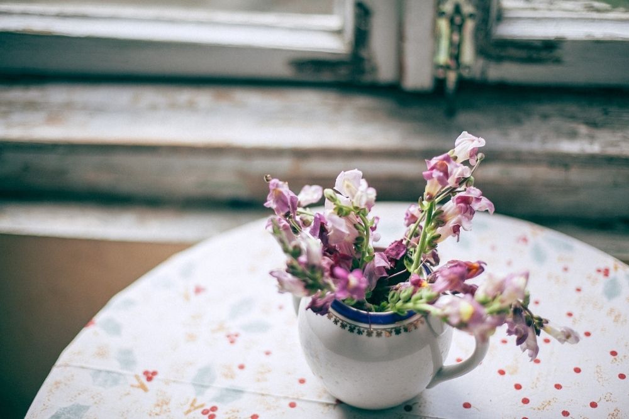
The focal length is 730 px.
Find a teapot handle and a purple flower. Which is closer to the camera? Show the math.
Teapot handle: pixel (462, 365), depth ~ 50.8 cm
Purple flower: pixel (468, 315), depth ~ 41.9 cm
Depths: 41.9 < 50.8
Closer to the camera: purple flower
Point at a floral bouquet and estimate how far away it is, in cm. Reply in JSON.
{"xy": [405, 260], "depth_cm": 51.3}
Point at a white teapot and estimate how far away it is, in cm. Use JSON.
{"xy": [377, 353], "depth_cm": 49.3}
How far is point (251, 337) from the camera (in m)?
0.63
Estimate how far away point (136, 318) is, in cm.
65.1
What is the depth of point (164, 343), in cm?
62.5
